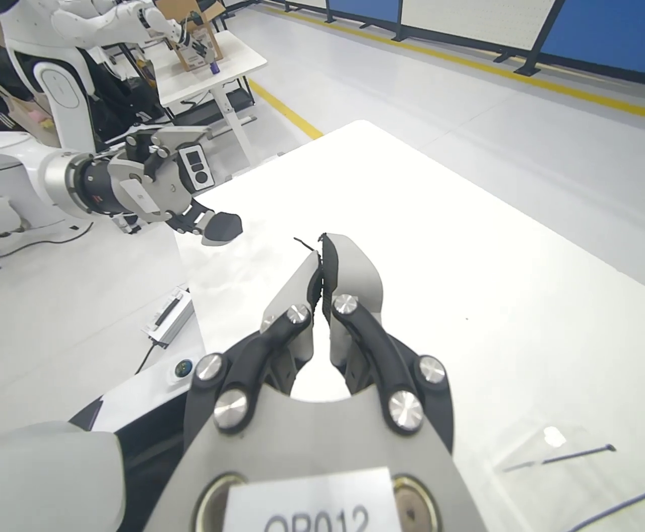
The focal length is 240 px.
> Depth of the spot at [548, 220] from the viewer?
approx. 107.3 centimeters
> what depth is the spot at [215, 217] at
approx. 28.1 centimeters
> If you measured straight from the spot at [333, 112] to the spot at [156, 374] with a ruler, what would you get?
approx. 199.1 centimeters
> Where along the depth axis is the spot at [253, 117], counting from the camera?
approx. 201.7 centimeters
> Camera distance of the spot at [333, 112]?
approx. 184.1 centimeters
